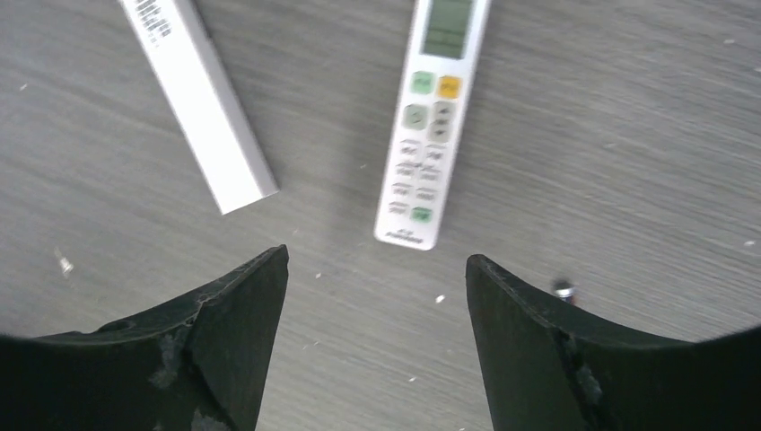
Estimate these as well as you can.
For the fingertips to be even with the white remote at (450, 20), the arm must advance 119 millimetres.
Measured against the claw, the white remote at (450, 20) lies right.
